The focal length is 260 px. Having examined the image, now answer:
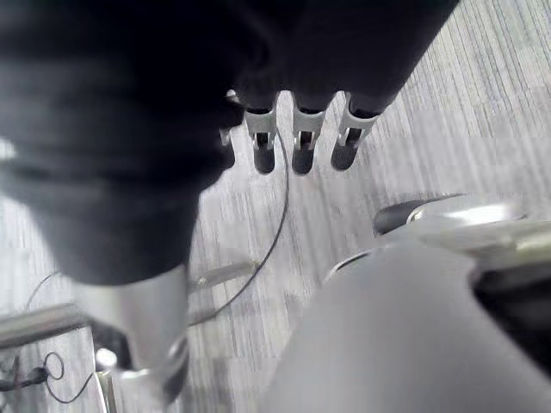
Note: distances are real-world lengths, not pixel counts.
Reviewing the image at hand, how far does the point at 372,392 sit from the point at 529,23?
2.504 feet

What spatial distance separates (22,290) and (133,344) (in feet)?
4.59

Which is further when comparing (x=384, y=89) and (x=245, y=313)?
(x=245, y=313)

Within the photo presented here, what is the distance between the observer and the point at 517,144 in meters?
0.49

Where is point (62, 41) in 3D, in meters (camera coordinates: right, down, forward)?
(-0.033, -0.028, 0.041)

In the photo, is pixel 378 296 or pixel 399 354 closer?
pixel 399 354

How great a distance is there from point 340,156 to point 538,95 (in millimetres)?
601

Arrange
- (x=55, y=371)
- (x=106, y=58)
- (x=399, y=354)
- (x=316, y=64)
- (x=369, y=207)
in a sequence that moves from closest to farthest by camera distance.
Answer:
(x=106, y=58) → (x=316, y=64) → (x=399, y=354) → (x=369, y=207) → (x=55, y=371)

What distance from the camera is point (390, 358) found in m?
0.12

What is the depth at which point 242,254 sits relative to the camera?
2.332 ft

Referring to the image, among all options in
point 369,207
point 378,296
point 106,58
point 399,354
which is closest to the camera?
point 106,58

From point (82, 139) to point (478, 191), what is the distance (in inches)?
25.46

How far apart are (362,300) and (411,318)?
2.6cm

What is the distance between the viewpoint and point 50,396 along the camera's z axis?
98.6cm

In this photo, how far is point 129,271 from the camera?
2.80 inches

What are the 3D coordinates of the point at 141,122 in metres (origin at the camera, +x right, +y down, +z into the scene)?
(-0.025, -0.018, 0.051)

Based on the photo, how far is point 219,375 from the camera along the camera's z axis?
27.87 inches

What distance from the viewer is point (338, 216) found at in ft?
2.03

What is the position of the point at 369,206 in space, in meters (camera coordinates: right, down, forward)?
(0.229, -0.022, 0.594)

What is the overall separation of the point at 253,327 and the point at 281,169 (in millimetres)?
420

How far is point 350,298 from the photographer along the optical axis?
151mm

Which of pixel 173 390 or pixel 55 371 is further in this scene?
pixel 55 371

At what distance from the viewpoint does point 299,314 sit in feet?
2.08
